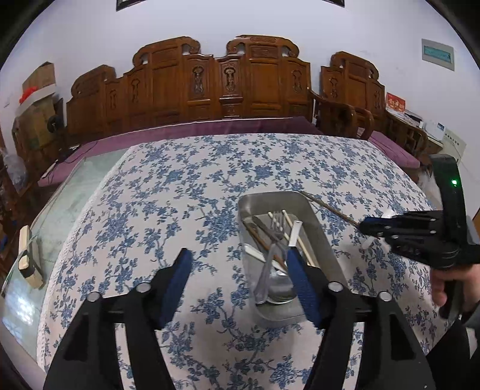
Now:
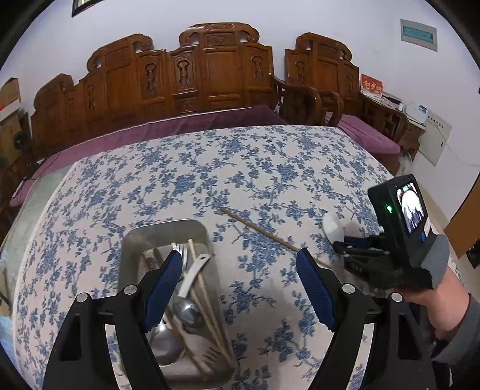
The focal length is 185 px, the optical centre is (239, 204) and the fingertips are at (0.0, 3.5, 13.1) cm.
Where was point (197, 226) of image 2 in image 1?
[296, 197]
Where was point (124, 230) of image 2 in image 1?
[216, 202]
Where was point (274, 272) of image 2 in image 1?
[345, 236]
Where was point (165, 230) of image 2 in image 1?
[268, 199]
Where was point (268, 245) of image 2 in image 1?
[338, 218]
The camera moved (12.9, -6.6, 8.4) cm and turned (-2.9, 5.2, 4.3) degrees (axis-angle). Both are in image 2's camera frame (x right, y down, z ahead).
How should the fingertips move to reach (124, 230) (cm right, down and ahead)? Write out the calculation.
Match in image 1: (216, 202)
Lens distortion: too large to triangulate
Depth ≈ 29.0 cm
Right of the camera ≈ -21.3 cm
Down from the camera ≈ 4.8 cm
Offset = (right, down, depth) - fingertips = (-21.3, 4.8, 29.0) - (0.0, 3.5, 13.1) = (-21.3, 1.3, 15.9) cm
Between the fingers? no
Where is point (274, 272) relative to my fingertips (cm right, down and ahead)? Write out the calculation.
Match in image 1: (345, 236)
Lens distortion: large, but it mostly cancels out here
Corrected for the turn = (345, 236) rotated by (2.9, -5.2, -4.3) degrees = (325, 218)
Disparity in y = 218 - 272 = -54 px
Pixels from centre = 218 - 204 = 14 px
Depth = (focal length × move down - pixels from centre × move ahead) / disparity = (185 × (-6.6) - 14 × 8.4) / (-54) = (-1221 - 117.6) / (-54) = -1338.6 / (-54) = 24.8 cm
Right of the camera ≈ 5.0 cm
Down from the camera ≈ 9.8 cm
Offset = (right, down, depth) - fingertips = (5.0, 9.8, 24.8) - (0.0, 3.5, 13.1) = (5.0, 6.3, 11.7) cm
Between the fingers? no
